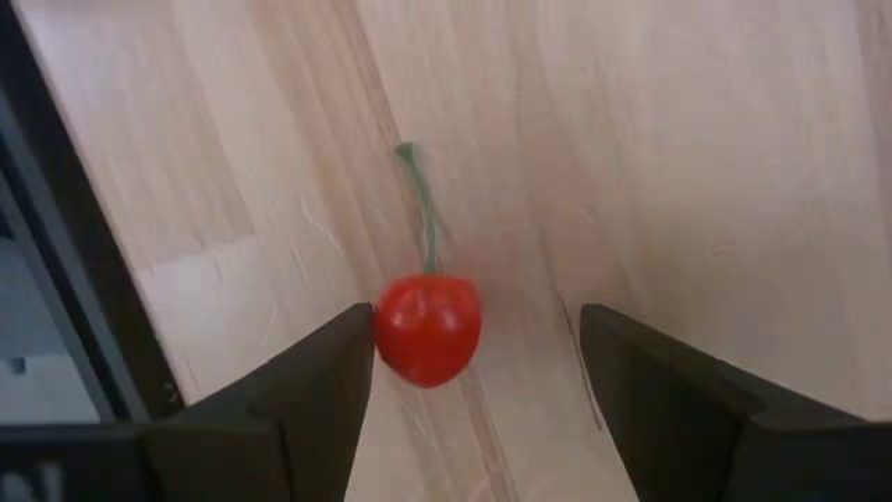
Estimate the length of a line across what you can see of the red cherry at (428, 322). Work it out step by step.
True span: about 2.6 cm
Edges: (428, 274), (428, 386)
Span in pixels = 386 - 274 = 112 px
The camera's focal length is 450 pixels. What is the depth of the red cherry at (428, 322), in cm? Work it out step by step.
Depth = focal length * true span / span in pixels = 450 * 2.6 / 112 = 10.4 cm
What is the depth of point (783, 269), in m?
0.098
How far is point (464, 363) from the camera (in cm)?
10.4
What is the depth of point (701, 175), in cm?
9.7
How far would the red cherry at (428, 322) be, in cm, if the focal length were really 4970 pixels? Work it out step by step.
Depth = focal length * true span / span in pixels = 4970 * 2.6 / 112 = 115.4 cm
